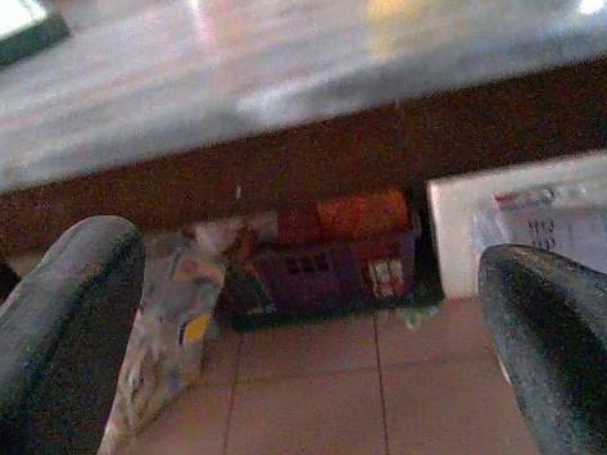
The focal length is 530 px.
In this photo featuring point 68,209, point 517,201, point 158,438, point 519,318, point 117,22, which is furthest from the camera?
point 158,438

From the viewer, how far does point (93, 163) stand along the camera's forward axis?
0.273 m

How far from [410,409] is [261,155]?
2.372 ft

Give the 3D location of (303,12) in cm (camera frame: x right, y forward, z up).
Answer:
(0.0, 30.6, 12.8)

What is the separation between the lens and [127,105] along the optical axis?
269 millimetres

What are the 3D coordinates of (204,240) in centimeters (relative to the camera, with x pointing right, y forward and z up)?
(-18.5, 95.8, -2.4)

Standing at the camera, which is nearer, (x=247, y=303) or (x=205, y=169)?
(x=205, y=169)

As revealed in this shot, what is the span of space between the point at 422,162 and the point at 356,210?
0.674 meters

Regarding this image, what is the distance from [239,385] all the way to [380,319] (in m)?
0.297

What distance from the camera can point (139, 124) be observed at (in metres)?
0.255

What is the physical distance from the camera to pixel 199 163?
0.275m

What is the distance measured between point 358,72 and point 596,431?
7.51 inches

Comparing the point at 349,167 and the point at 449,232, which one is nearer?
the point at 349,167

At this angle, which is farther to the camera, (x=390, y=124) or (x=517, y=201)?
(x=517, y=201)

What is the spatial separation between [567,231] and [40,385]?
0.771m

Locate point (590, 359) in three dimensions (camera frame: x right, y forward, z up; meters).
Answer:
(0.038, 0.071, -0.018)

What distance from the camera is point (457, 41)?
0.226 metres

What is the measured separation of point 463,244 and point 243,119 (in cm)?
73.6

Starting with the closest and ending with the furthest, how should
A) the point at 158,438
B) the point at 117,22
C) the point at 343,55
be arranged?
1. the point at 343,55
2. the point at 117,22
3. the point at 158,438

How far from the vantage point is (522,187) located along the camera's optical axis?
81.3 cm

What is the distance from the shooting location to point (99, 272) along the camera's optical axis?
0.077 meters

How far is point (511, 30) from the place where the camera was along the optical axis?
220mm

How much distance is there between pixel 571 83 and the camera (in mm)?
236
